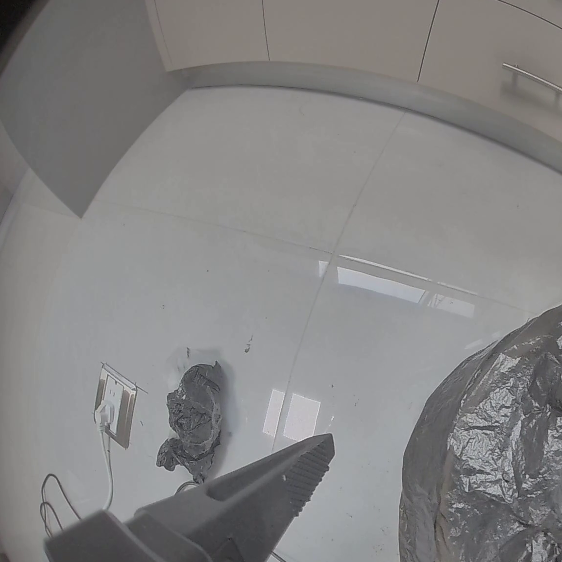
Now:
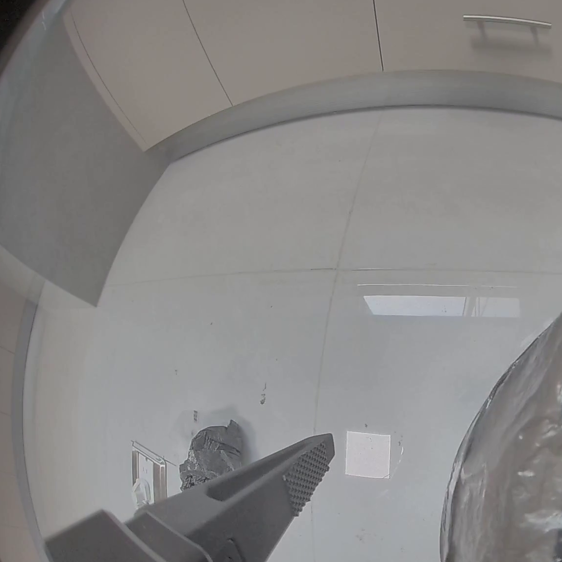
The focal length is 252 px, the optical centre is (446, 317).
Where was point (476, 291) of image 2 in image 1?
[439, 302]
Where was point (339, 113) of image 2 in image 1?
[365, 101]
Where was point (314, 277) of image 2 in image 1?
[312, 255]
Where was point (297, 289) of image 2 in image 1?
[295, 262]
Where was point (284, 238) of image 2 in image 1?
[290, 211]
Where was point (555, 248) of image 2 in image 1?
[510, 283]
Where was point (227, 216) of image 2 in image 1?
[238, 170]
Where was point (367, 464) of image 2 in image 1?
[329, 418]
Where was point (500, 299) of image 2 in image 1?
[456, 312]
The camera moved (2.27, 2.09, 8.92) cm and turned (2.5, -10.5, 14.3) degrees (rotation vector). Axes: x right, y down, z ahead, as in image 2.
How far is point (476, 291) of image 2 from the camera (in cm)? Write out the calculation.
In image 1: (439, 302)
Lens distortion: small
With the camera's turn undone = (439, 302) rotated by (-2.5, 10.5, -14.3) degrees = (483, 309)
Parallax in y = 309 − 291 = 18 px
Pixels from centre = 309 − 317 = -8 px
Depth = (focal length × move down − pixels from centre × move ahead) ÷ parallax = (252 × 2.09 − (-8) × 8.92) ÷ 18 = (526.68 − (-71.36)) ÷ 18 = 598.04 ÷ 18 = 33.2 cm
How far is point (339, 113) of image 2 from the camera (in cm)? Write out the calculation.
In image 1: (365, 101)
Lens distortion: too large to triangulate
Depth ≈ 49.1 cm
